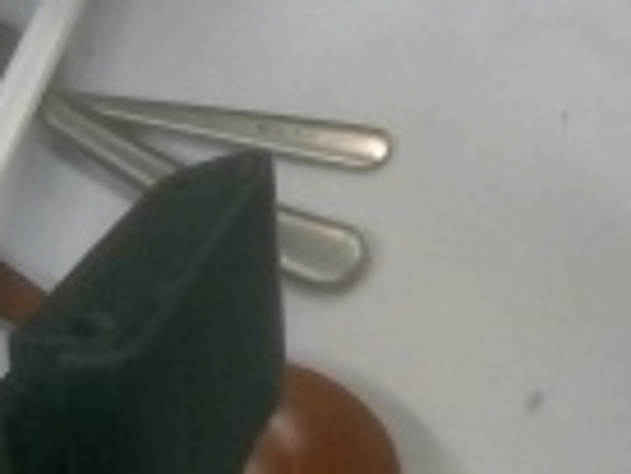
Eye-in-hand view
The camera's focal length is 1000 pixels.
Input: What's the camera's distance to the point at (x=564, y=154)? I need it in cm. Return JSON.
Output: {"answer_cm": 25.3}
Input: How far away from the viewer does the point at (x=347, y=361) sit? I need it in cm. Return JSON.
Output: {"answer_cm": 24.3}
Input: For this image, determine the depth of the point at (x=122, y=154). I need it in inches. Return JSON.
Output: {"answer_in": 11.4}
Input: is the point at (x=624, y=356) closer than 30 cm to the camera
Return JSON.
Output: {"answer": true}
